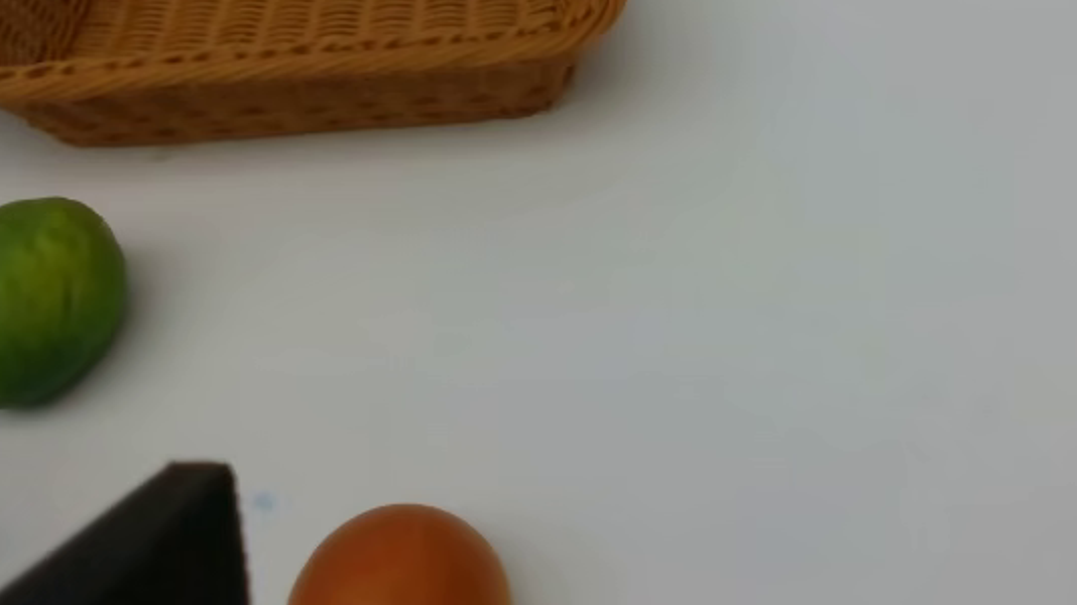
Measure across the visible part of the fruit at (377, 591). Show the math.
Physical span ≈ 6.2 cm
Edges: (291, 591), (509, 591)
Span in pixels = 509 - 291 = 218 px
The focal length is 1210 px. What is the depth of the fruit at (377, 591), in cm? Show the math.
Distance = focal length * physical span / span in pixels = 1210 * 6.2 / 218 = 34.4 cm
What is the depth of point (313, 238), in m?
0.504
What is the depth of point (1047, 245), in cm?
47.3
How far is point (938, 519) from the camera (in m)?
0.400
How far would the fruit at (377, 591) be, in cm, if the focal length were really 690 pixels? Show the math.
Distance = focal length * physical span / span in pixels = 690 * 6.2 / 218 = 19.6 cm
